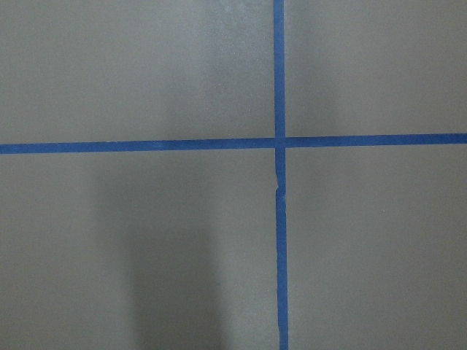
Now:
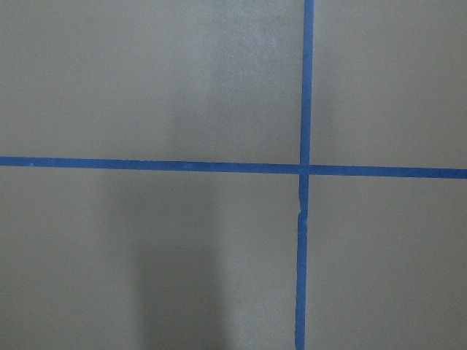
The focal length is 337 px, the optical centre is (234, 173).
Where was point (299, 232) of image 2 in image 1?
[278, 209]
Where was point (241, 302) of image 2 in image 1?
[220, 284]
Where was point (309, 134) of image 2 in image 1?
[283, 105]
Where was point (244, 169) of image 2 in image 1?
[217, 145]
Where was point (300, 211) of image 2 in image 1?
[277, 186]
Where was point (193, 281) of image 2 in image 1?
[168, 265]
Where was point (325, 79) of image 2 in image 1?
[299, 44]
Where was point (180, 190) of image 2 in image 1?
[150, 171]
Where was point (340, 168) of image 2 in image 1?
[318, 139]
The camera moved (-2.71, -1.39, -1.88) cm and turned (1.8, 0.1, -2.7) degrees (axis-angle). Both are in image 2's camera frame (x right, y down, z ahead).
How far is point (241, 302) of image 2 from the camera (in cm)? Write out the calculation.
Match in image 1: (220, 284)
Lens distortion: small
With the camera's turn undone = (220, 284) rotated by (-1.8, -0.1, 2.7) degrees = (214, 295)
Parallax in x = 214 - 241 = -27 px
Pixels from centre = 214 - 234 = -20 px
Depth = (focal length * move right - pixels from centre * move ahead) / parallax = (337 * (-2.71) - (-20) * (-1.88)) / (-27) = (-913.27 - 37.6) / (-27) = -950.87 / (-27) = 35.2 cm
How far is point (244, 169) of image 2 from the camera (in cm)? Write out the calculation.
Match in image 1: (217, 145)
Lens distortion: small
With the camera's turn undone = (217, 145) rotated by (-1.8, -0.1, 2.7) degrees = (218, 155)
Parallax in x = 218 - 244 = -26 px
Pixels from centre = 218 - 234 = -16 px
Depth = (focal length * move right - pixels from centre * move ahead) / parallax = (337 * (-2.71) - (-16) * (-1.88)) / (-26) = (-913.27 - 30.08) / (-26) = -943.35 / (-26) = 36.3 cm
